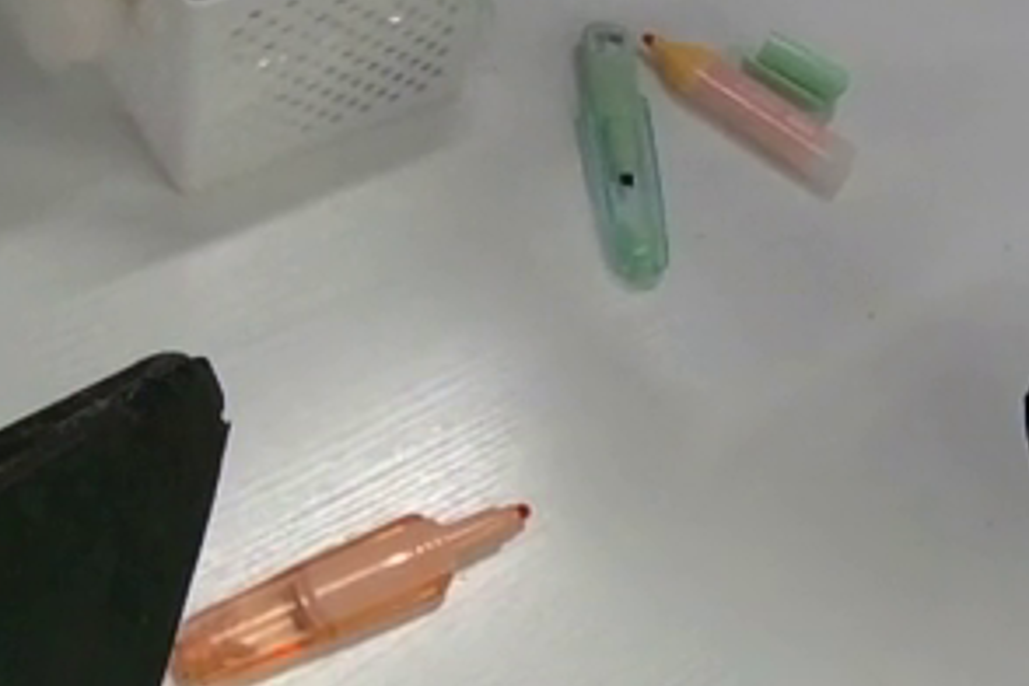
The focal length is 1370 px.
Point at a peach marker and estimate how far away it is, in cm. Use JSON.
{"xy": [379, 579], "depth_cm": 41.1}
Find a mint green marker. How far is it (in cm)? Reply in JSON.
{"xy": [614, 113], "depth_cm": 54.4}
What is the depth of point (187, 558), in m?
0.142
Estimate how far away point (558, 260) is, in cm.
51.0
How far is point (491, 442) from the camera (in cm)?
46.0
